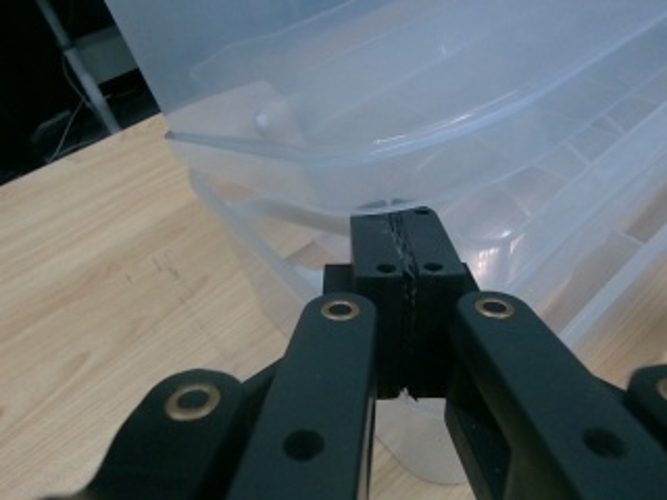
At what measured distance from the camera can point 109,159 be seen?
43.2 cm

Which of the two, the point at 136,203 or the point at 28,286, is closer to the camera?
the point at 28,286

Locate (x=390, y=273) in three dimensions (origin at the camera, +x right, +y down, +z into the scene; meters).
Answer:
(0.011, 0.005, 0.089)

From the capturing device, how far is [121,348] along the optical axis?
0.282m

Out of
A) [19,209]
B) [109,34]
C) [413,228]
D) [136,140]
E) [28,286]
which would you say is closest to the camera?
[413,228]

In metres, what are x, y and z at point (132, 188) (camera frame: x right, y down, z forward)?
(-0.171, -0.053, 0.396)

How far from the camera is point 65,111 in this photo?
182.0cm

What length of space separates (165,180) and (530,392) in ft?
1.273

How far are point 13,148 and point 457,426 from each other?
1825 mm

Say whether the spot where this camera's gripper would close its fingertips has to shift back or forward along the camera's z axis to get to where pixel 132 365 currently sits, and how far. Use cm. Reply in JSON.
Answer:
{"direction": "forward", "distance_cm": 16.1}

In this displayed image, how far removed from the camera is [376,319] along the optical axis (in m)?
0.078

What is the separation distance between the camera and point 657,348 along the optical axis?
232 millimetres

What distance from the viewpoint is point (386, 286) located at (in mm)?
88

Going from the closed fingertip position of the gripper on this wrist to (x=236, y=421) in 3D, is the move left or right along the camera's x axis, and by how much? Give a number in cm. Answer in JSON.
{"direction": "left", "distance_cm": 2.9}

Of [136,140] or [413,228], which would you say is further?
[136,140]

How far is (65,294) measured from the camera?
0.321 m

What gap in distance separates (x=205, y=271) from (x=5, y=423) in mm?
137

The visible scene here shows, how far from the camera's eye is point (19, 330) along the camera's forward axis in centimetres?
30.5

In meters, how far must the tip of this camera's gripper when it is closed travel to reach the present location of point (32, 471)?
0.239

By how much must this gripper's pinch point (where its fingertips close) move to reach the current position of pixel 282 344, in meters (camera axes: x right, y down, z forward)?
(-0.046, 0.054, 0.157)

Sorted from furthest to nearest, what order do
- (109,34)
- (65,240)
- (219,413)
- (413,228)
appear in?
(109,34), (65,240), (413,228), (219,413)

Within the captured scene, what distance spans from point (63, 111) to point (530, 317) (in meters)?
2.132

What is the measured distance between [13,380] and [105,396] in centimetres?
6.4

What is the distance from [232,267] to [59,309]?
0.118 m

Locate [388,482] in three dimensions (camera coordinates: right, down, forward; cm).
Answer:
(2.6, 10.9, 20.9)

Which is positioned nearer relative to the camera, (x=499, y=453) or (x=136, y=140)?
(x=499, y=453)

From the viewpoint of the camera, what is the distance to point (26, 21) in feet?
4.751
